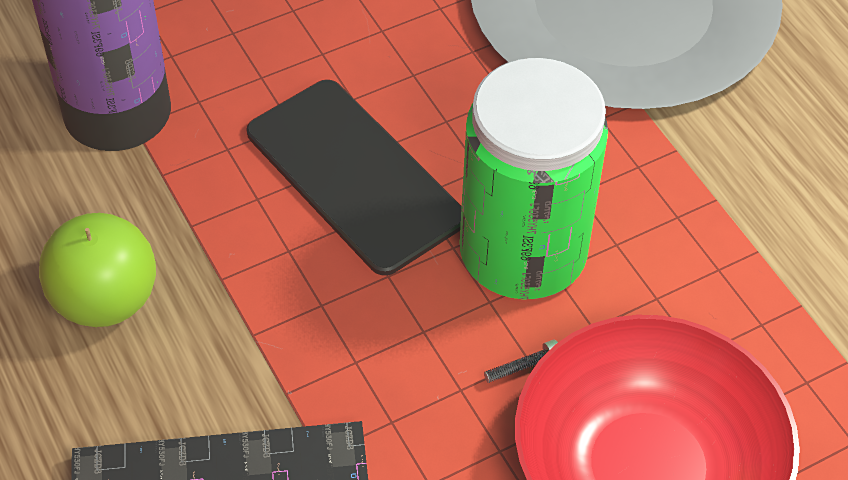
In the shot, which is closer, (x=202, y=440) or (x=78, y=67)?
(x=202, y=440)

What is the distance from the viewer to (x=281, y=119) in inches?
44.52

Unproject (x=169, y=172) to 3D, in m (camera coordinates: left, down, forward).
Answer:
(0.175, -0.046, 1.113)

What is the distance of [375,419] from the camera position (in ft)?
3.289

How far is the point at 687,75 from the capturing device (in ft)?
3.793

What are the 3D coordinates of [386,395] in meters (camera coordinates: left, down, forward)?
(0.023, 0.097, 1.013)

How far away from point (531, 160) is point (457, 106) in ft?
0.728

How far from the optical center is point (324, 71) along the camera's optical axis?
1.168 metres

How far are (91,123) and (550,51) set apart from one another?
329 millimetres

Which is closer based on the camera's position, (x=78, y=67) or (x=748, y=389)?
(x=748, y=389)

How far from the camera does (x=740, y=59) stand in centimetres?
116.3

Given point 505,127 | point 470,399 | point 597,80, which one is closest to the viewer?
point 505,127

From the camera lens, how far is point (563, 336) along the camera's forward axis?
104.0 cm

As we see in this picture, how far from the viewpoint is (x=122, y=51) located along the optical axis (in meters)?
1.049

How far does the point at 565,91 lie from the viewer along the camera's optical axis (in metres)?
0.964

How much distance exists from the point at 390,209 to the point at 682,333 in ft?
0.707

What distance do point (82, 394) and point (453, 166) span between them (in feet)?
0.972
